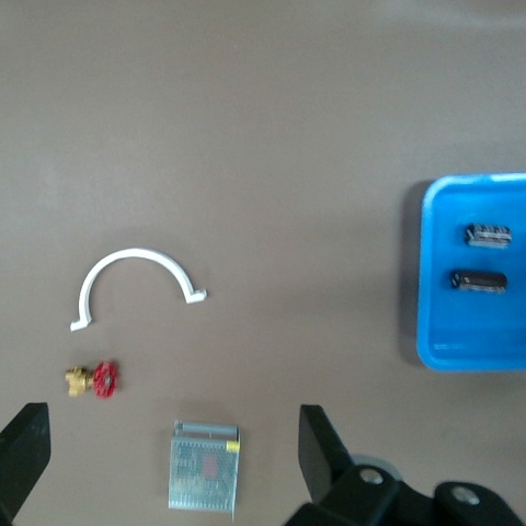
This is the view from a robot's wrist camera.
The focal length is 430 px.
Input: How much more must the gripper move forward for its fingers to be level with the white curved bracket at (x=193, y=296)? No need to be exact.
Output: 43cm
